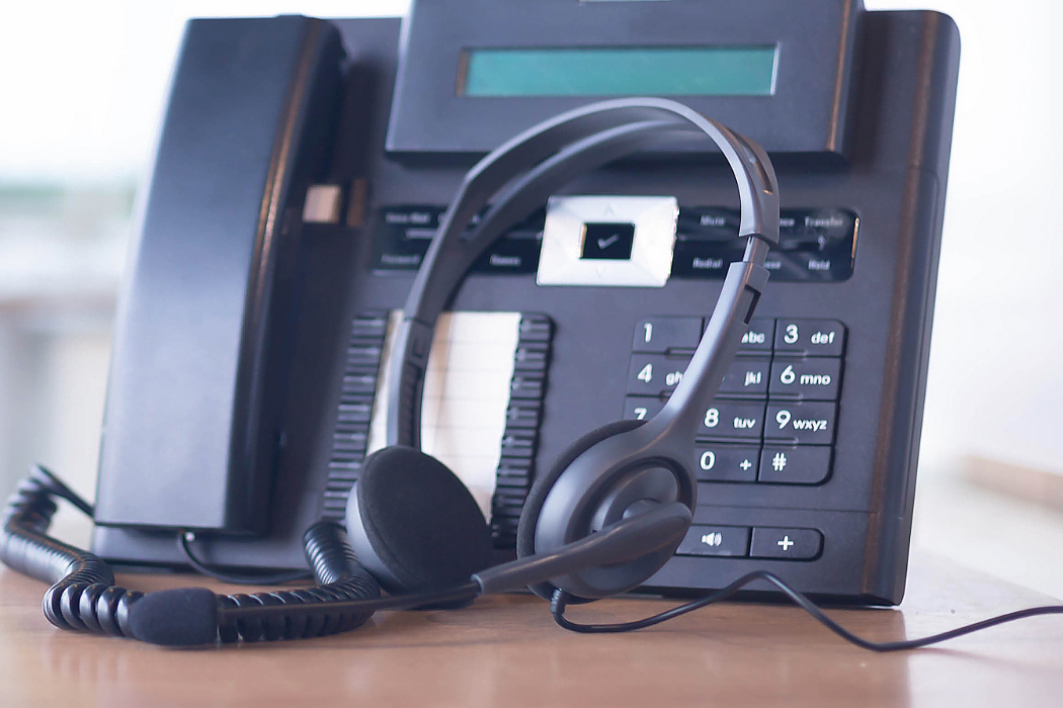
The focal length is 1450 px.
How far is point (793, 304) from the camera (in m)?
0.484
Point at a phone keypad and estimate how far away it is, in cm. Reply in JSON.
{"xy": [750, 396], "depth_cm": 47.7}
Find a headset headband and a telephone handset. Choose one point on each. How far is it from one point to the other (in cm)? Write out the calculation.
Headset headband: pixel (545, 176), depth ≈ 51.8 cm
Telephone handset: pixel (218, 278), depth ≈ 52.8 cm
Offset in the image plane ≈ 12.3 cm
Depth offset = 52.8 - 51.8 = 1.0 cm
Straight-line distance = √(offset in the image plane² + depth offset²) = √(12.3² + 1.0²) = 12.3 cm
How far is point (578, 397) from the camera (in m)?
0.500
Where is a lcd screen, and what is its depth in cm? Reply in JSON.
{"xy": [620, 72], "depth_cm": 52.7}
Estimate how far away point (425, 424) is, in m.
0.517
